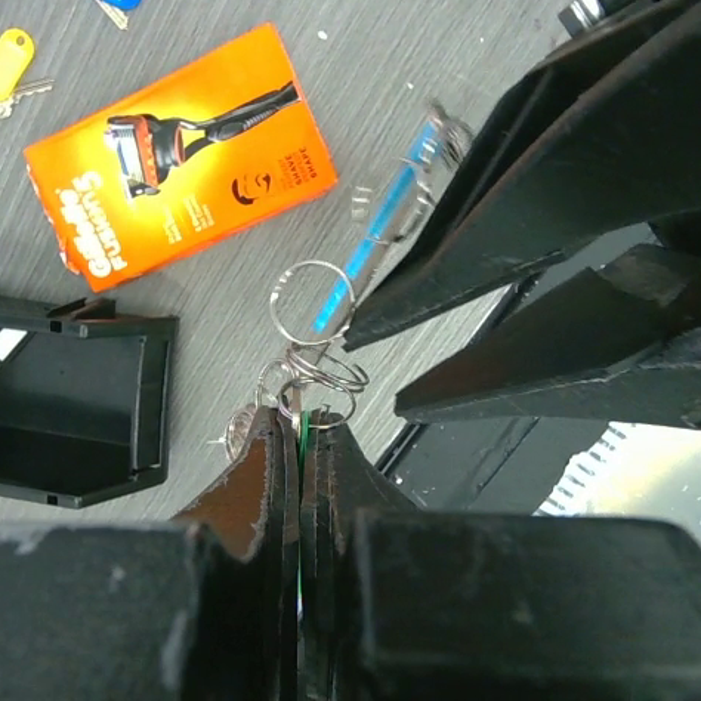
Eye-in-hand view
The breadth of the orange packet is about 0.10 meters.
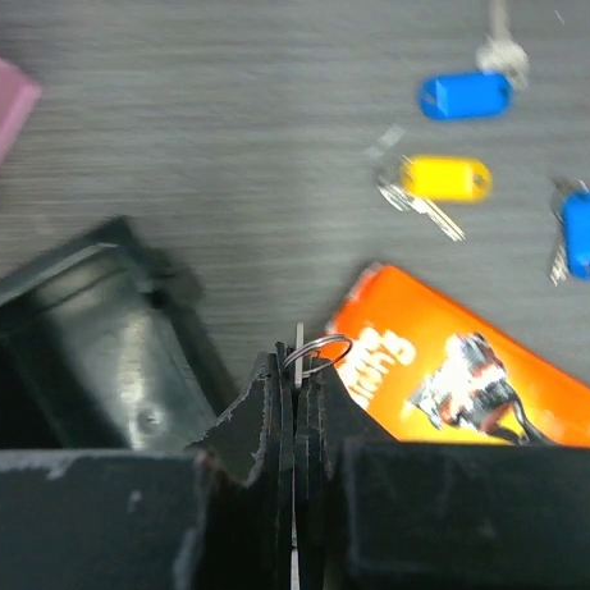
The breadth of the key at pixel x=469, y=95 is about 0.02 meters.
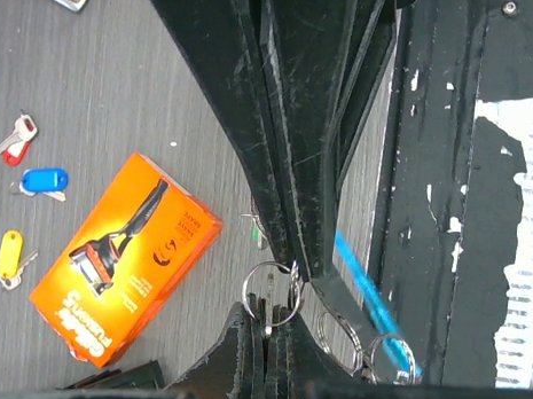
The breadth of the orange razor box is about 0.10 meters.
